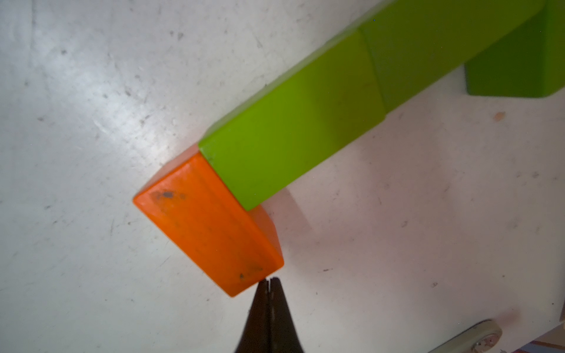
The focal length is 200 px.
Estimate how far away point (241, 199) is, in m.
0.074
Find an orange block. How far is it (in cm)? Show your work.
Location: (207, 226)
Opposite edges: (166, 174), (269, 274)
Size in the image = √((269 - 166)² + (274 - 174)²) = 144 px
Actual size ≈ 5.8 cm
Distance = focal length × actual size / size in the image = 200 × 5.8 / 144 = 8.1 cm
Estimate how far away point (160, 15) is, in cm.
7.4
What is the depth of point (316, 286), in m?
0.142
